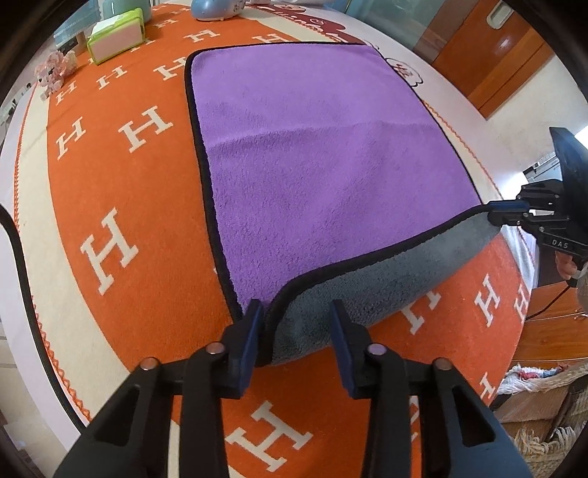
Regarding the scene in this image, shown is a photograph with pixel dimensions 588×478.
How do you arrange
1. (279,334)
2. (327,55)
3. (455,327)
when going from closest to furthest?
(279,334)
(455,327)
(327,55)

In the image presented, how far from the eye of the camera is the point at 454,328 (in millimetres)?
157

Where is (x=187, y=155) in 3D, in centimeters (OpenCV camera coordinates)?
(-8.2, -7.3, 15.3)

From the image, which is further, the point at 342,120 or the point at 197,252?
the point at 342,120

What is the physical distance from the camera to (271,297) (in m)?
0.134

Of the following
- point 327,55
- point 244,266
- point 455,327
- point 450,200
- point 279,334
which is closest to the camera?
point 279,334

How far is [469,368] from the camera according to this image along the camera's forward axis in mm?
150

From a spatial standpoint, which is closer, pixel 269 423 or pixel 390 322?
pixel 269 423

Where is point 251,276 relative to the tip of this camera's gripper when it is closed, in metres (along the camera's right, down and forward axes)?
(-0.025, -0.018, 0.005)

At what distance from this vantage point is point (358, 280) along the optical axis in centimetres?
13.4

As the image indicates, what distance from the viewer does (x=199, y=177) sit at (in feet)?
0.492

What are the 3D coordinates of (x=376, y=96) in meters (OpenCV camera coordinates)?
(0.099, -0.179, 0.208)

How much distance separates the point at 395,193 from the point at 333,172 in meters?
0.057

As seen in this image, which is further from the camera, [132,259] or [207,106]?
[207,106]

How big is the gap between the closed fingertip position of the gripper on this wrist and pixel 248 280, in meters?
0.031

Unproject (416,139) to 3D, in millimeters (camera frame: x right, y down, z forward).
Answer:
(137, -120, 201)

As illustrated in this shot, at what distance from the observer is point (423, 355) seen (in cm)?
14.6

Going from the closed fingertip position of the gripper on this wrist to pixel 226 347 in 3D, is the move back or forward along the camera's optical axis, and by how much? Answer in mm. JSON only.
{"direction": "back", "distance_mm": 51}

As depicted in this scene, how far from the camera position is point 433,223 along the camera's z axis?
173mm

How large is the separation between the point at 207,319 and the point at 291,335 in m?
0.054

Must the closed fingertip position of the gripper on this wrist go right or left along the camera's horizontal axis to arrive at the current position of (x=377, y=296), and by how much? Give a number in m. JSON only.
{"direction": "right", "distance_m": 0.054}

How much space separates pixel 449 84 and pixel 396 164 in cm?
42.7

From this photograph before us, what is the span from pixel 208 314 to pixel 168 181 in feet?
0.330

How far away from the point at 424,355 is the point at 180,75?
371 millimetres

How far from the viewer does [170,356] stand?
117mm

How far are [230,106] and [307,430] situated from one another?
0.262 metres

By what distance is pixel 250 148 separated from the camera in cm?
15.8
